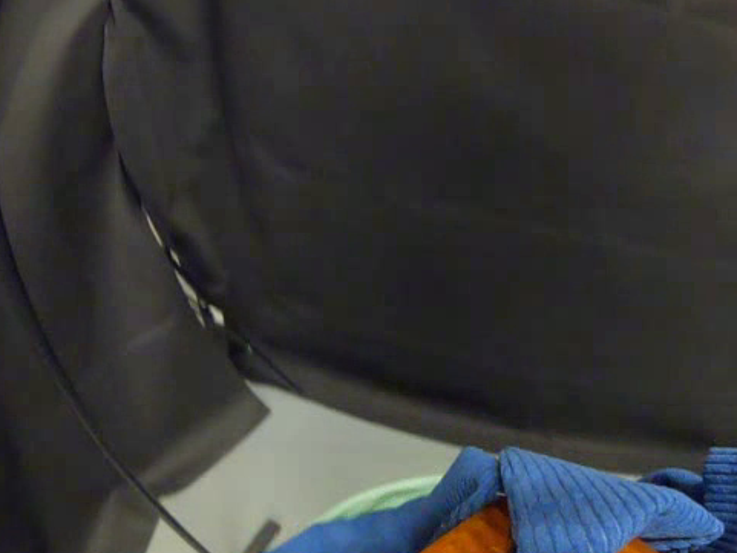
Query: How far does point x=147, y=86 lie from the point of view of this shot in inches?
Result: Around 25.5in.
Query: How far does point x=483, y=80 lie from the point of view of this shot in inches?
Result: Around 21.5in.
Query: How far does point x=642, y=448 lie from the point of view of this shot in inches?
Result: Around 35.4in.
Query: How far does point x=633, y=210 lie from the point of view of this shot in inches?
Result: Around 23.3in.
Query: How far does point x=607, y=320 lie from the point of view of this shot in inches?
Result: Around 28.2in.
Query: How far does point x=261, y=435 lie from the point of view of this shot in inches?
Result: Around 36.3in.
